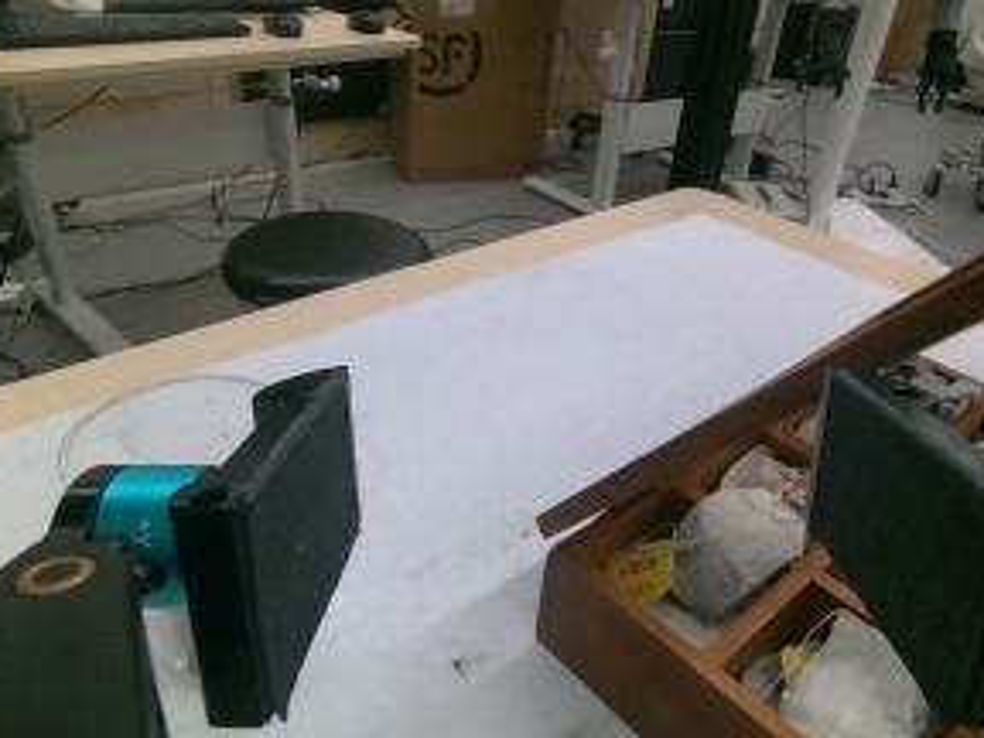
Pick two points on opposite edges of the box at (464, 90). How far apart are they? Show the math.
Actual span ≈ 55.6 cm
Edge pixels: (391, 90), (548, 90)
Span in pixels = 548 - 391 = 157 px
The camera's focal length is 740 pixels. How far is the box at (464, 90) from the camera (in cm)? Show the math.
Depth = focal length · actual span / span in pixels = 740 · 55.6 / 157 = 262.1 cm
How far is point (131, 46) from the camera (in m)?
1.225
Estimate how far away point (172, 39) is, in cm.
127.4
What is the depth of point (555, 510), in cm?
26.7
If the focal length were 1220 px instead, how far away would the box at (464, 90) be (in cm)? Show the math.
Depth = focal length · actual span / span in pixels = 1220 · 55.6 / 157 = 432.1 cm
